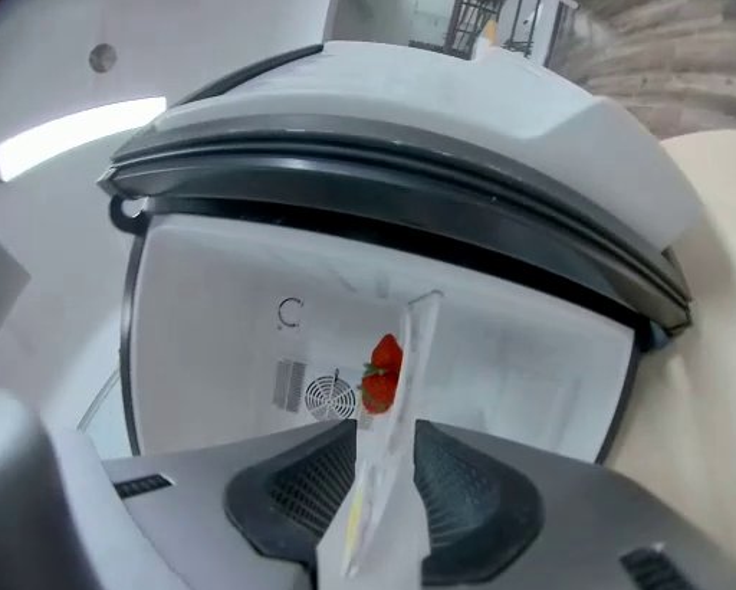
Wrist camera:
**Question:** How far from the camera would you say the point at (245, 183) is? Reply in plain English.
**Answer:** 9.5cm, roughly.

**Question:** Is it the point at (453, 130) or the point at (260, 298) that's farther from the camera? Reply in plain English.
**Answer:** The point at (260, 298) is more distant.

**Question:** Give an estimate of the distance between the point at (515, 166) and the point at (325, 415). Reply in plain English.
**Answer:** 36.7cm

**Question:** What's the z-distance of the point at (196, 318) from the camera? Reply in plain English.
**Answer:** 20.1cm from the camera.

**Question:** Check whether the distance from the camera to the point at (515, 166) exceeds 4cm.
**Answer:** yes

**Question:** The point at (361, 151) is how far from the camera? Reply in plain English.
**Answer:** Around 7.5cm.

